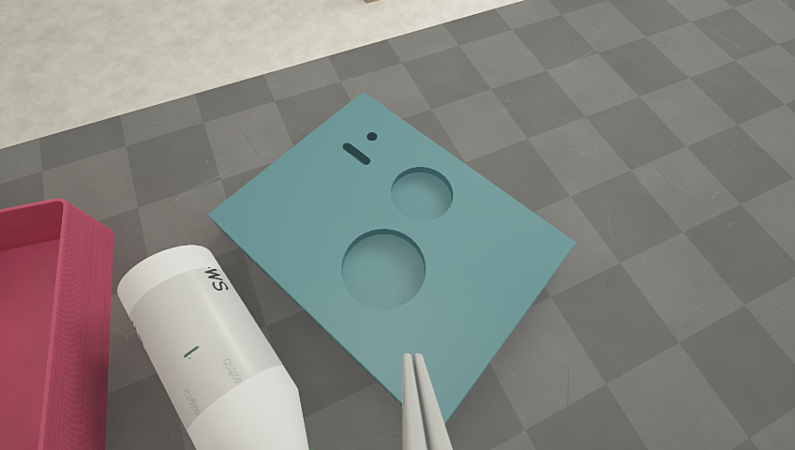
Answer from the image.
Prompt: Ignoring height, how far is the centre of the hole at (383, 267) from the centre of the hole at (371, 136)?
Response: 8.8 cm

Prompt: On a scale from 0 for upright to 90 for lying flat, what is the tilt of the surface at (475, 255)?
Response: 90 deg

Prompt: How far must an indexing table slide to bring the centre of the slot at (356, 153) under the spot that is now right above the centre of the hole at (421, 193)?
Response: 4.8 cm

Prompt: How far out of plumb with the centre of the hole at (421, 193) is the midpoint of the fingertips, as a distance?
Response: 10.3 cm

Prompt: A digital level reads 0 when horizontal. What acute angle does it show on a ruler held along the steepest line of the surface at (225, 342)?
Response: 29 deg

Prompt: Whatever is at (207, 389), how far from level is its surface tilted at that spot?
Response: 7 deg

